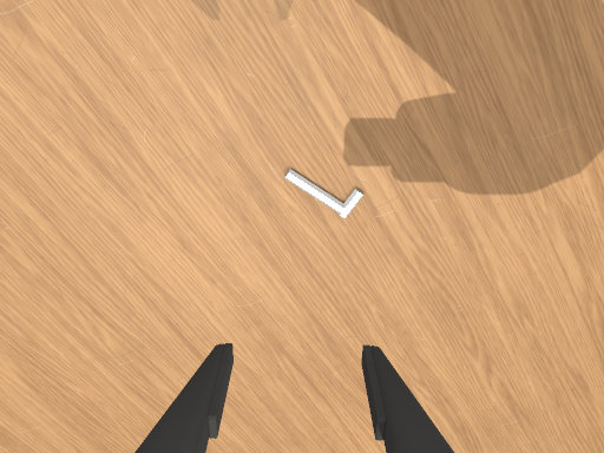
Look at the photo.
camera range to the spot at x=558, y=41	0.270 meters
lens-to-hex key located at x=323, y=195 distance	0.300 meters
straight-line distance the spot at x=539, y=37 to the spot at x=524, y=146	0.068 meters
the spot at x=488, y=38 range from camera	0.269 meters
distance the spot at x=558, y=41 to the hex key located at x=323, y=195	0.174 meters
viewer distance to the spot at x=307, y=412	0.388 meters
